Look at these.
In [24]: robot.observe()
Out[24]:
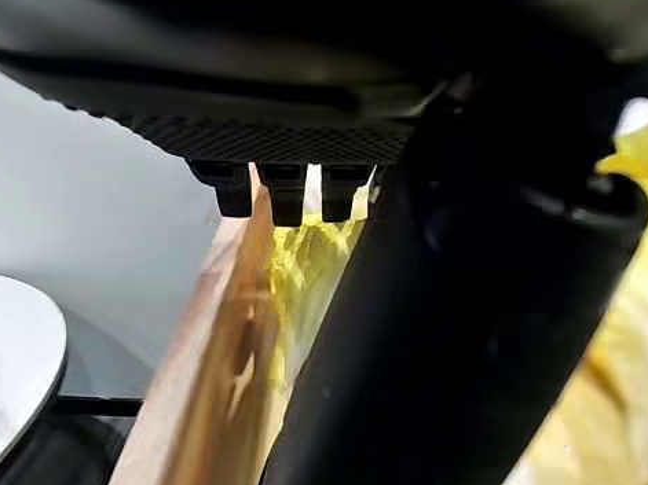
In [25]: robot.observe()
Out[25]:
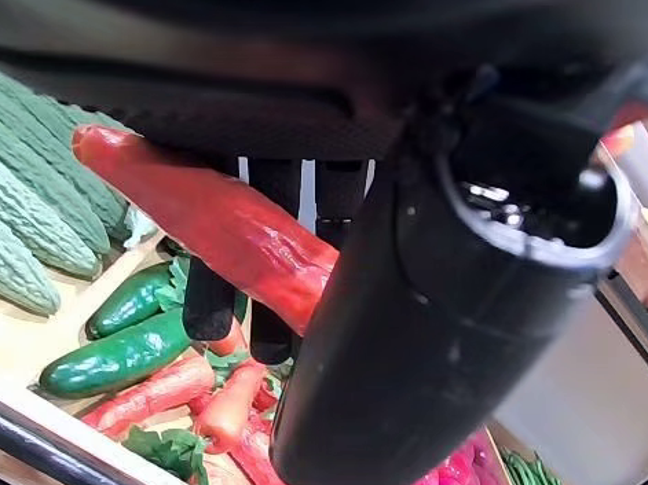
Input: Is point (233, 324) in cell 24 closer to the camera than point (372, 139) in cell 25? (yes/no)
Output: no
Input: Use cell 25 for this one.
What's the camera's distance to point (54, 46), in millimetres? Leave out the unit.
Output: 51
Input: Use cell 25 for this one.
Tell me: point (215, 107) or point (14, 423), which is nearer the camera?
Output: point (215, 107)
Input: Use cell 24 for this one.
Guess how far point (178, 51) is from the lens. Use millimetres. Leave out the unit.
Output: 49
